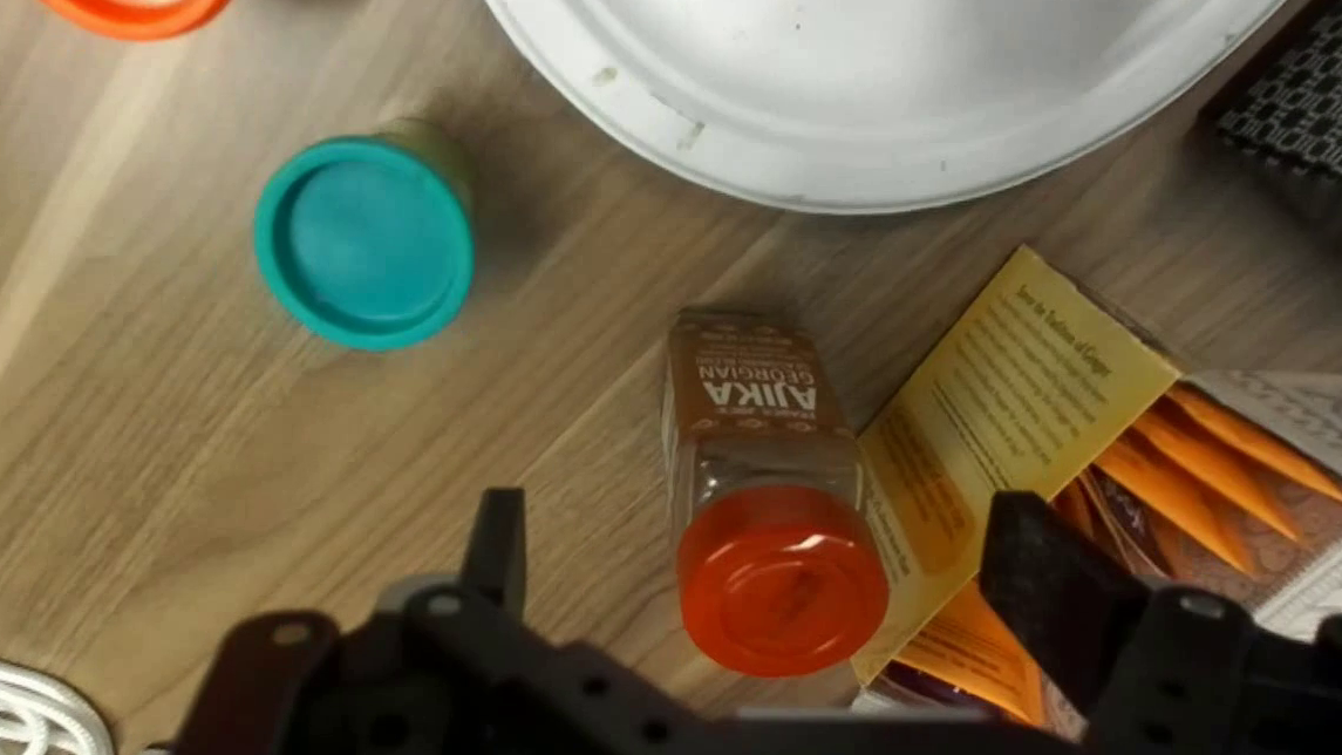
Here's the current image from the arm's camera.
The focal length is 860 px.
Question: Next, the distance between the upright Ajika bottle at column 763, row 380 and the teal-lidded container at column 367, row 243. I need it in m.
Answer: 0.103 meters

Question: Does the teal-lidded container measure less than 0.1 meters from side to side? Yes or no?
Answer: yes

